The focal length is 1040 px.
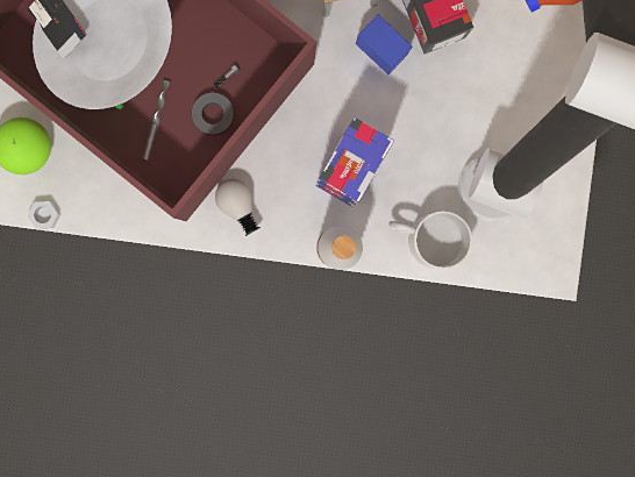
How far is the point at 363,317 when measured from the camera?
2.162m

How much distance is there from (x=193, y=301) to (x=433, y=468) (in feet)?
1.977

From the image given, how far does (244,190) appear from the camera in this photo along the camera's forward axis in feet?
4.903

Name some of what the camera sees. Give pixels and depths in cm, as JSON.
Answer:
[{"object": "block", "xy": [383, 44], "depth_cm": 148.0}, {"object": "plate", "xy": [112, 37], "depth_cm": 140.3}, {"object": "bulb", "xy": [236, 203], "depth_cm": 148.8}]

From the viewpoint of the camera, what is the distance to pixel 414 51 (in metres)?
1.547

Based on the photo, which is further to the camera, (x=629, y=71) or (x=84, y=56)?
(x=84, y=56)

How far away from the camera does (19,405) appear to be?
214.4 centimetres

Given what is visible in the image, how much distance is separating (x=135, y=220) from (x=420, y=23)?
1.650 ft

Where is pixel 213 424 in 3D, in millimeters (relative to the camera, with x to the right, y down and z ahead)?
(-214, 382, 2153)

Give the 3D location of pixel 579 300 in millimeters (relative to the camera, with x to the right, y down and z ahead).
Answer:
(545, 129, 2173)

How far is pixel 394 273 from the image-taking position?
154.3 cm

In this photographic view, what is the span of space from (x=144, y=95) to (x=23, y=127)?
182mm

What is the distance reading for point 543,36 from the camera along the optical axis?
5.091 ft

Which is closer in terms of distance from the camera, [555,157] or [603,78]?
[603,78]

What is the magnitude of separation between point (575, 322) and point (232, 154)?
1.027m

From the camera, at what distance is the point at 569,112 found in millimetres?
1083

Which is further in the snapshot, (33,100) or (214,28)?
(214,28)

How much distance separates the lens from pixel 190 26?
1537mm
